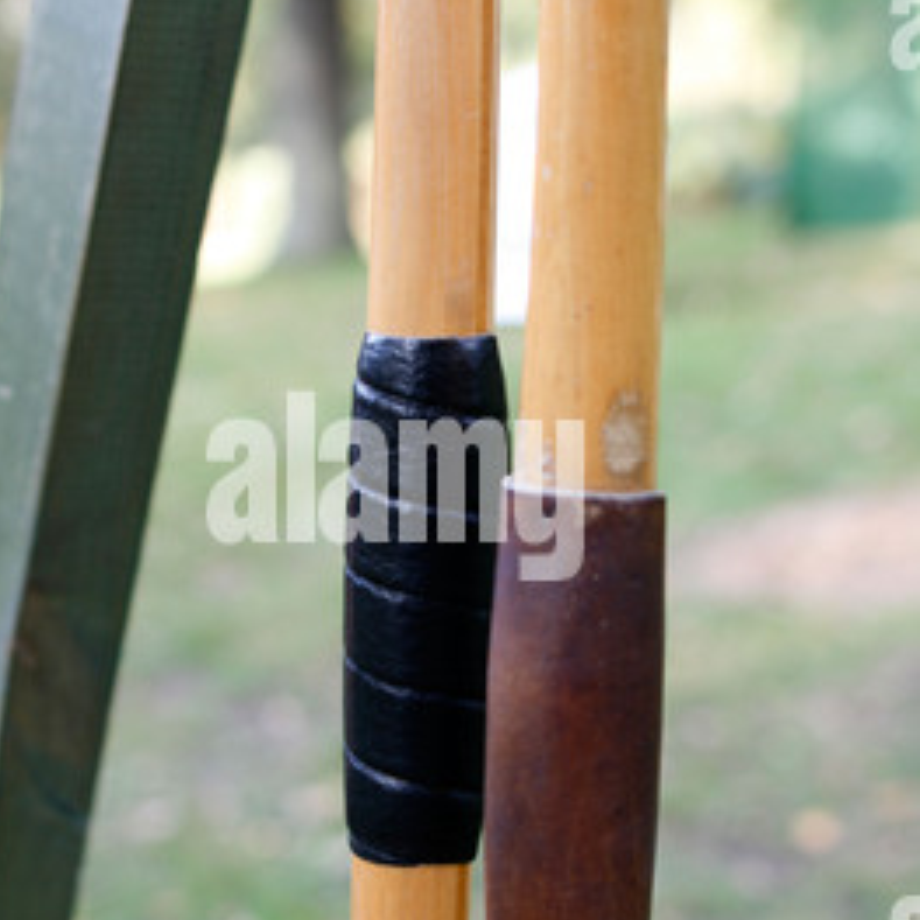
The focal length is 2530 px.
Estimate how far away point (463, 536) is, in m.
0.53
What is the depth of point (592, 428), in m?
0.50
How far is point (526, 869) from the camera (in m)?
0.51
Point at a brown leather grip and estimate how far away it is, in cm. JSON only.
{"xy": [578, 792], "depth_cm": 50.0}
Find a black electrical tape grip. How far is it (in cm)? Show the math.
Location: (418, 596)
Opposite edges: (411, 862), (432, 344)
Size in the image = sqrt((432 - 411)^2 + (862 - 344)^2) = 518 px
Physical size: about 10.9 cm
Depth = focal length * physical size / size in the image = 2530 * 10.9 / 518 = 53.2 cm
